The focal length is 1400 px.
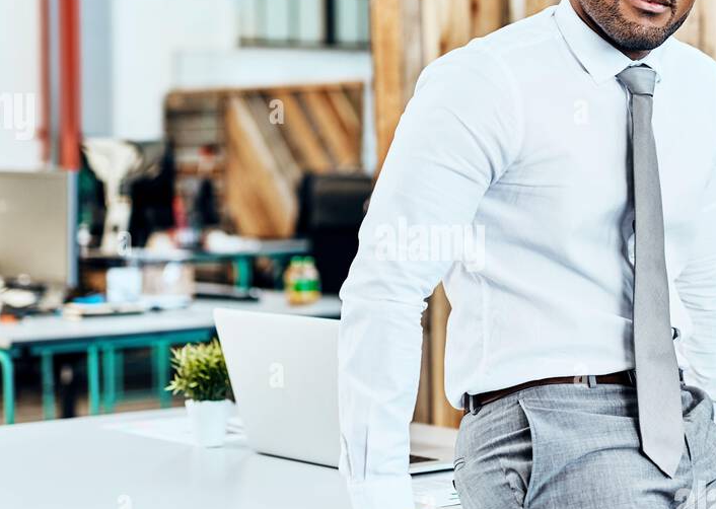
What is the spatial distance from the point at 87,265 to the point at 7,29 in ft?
14.0

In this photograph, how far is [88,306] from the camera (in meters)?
5.04

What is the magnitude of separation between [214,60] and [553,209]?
10805 millimetres

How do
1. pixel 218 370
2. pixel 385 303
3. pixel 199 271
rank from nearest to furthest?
pixel 385 303 < pixel 218 370 < pixel 199 271

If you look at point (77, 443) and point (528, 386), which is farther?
point (77, 443)

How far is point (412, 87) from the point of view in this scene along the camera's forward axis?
175 inches

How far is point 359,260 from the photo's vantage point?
1880 mm

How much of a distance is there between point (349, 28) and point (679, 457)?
39.2 feet

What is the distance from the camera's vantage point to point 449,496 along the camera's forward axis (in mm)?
2150

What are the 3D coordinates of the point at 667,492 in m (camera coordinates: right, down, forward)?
(0.43, 0.33, 1.91)

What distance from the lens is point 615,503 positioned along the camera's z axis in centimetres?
184

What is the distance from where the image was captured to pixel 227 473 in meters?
2.33

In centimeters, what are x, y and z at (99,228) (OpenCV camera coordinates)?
(-161, -16, 882)

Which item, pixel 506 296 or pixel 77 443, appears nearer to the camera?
pixel 506 296

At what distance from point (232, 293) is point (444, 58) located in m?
3.70

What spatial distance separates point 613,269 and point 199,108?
10.3 meters

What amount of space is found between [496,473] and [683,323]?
47 cm

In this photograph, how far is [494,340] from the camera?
1.99 metres

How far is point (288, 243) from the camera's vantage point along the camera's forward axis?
384 inches

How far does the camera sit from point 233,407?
2.69 metres

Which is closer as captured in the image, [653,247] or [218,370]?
[653,247]

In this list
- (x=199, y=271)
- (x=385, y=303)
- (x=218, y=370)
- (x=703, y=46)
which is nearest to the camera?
(x=385, y=303)

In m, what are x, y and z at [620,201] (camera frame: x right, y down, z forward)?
(0.38, -0.08, 1.98)
